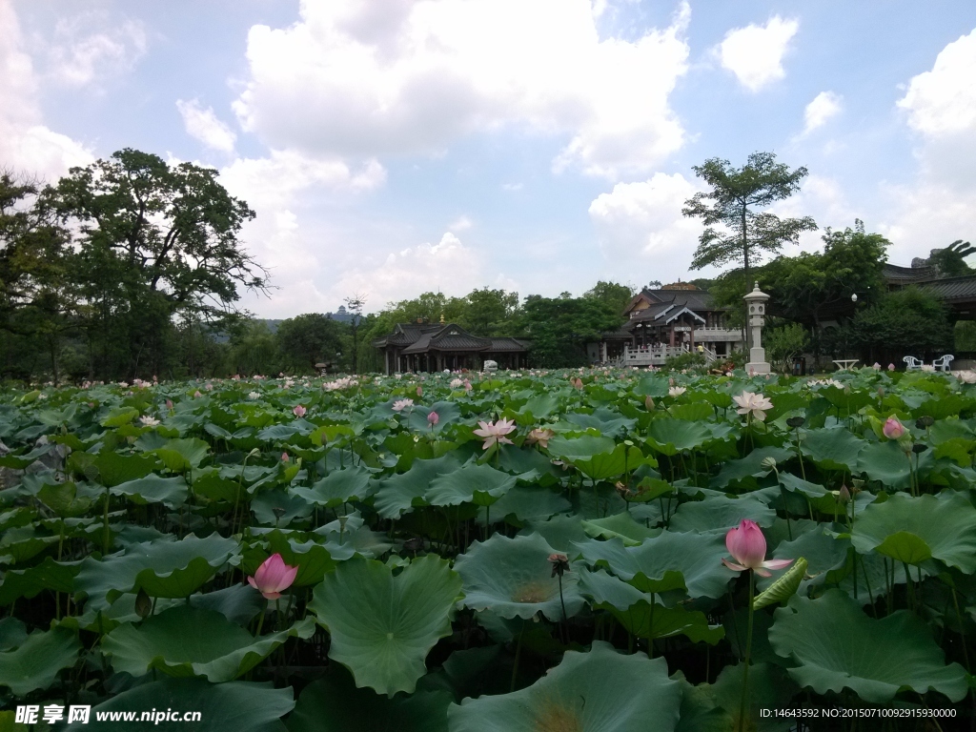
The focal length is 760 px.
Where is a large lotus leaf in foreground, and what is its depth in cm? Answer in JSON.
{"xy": [193, 644], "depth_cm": 182.5}
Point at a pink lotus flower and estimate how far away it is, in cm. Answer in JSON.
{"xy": [750, 550], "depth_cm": 176.8}
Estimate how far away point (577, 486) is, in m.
2.26
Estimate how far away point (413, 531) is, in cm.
220.3
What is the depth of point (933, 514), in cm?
192.5
